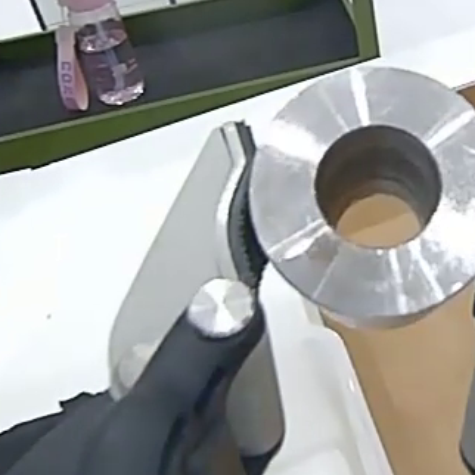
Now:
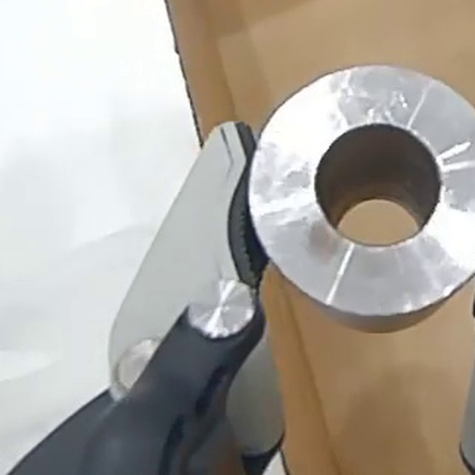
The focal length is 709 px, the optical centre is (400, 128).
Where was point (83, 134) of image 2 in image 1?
hidden
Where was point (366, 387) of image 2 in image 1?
[417, 468]
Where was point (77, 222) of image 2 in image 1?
hidden
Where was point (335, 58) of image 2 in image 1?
hidden
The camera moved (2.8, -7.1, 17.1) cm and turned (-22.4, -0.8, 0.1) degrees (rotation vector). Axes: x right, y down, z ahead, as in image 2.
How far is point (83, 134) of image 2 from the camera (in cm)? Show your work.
In image 1: hidden, so can't triangulate
Estimated depth: about 35.1 cm
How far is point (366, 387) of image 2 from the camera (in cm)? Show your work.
In image 1: (417, 468)
Lens distortion: small
Corrected for the turn = (417, 468) rotated by (22.4, 0.8, -0.1) degrees = (425, 168)
Parallax in y = 168 - 387 = -219 px
Pixels from centre = 168 - 128 = 40 px
Depth = (focal length * move down - pixels from centre * move ahead) / parallax = (709 * (-7.1) - 40 * 17.1) / (-219) = (-5033.9 - 684) / (-219) = -5717.9 / (-219) = 26.1 cm
